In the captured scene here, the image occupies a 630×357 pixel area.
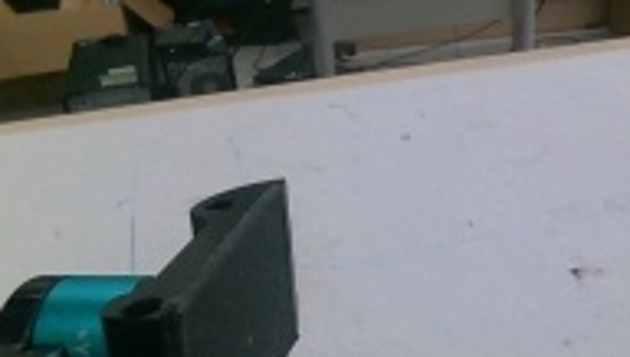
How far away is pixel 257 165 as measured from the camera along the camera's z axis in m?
0.395

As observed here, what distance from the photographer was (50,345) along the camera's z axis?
8.4 cm

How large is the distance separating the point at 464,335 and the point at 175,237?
0.146 m

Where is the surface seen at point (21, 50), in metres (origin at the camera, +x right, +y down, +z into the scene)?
(-0.827, -0.365, 2.311)

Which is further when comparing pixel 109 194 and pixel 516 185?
pixel 109 194

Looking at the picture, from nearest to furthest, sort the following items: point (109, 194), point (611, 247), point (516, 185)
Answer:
1. point (611, 247)
2. point (516, 185)
3. point (109, 194)

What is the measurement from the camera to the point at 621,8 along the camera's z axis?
2574mm

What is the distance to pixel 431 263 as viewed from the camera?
0.293 metres

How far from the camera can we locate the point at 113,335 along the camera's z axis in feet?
0.243

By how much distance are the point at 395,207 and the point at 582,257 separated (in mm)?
93

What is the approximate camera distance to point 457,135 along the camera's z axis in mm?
401

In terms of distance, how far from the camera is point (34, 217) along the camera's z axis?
370 millimetres

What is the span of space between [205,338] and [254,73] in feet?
8.309

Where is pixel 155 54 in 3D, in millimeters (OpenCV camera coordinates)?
(-351, -283, 1770)

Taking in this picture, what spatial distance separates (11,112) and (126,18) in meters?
0.443

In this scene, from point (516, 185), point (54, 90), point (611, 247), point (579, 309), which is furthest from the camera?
point (54, 90)

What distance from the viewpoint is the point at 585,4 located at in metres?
2.635

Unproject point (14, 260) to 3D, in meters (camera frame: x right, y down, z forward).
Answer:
(-0.126, 0.036, 0.337)

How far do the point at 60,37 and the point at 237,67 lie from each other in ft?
1.972

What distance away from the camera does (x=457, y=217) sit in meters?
0.322

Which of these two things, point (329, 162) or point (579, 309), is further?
point (329, 162)

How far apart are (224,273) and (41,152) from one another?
0.385 meters
